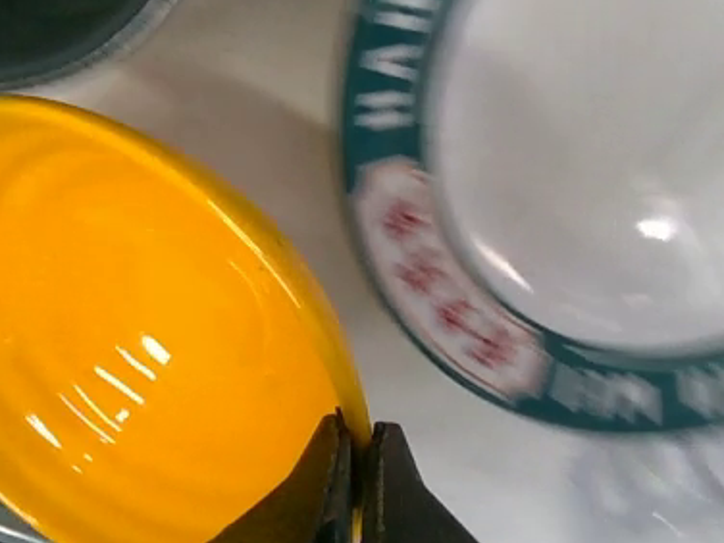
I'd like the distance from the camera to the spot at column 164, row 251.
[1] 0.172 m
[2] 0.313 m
1
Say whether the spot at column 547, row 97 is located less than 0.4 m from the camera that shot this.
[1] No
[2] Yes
2
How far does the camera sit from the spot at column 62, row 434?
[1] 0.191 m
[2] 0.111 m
1
